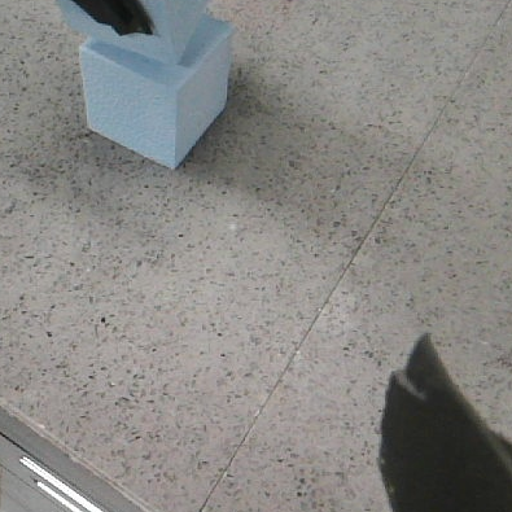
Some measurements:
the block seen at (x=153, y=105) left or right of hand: Left
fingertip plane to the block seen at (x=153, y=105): 24 cm
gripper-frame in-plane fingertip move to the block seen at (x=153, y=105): Left 1 cm and up 3 cm
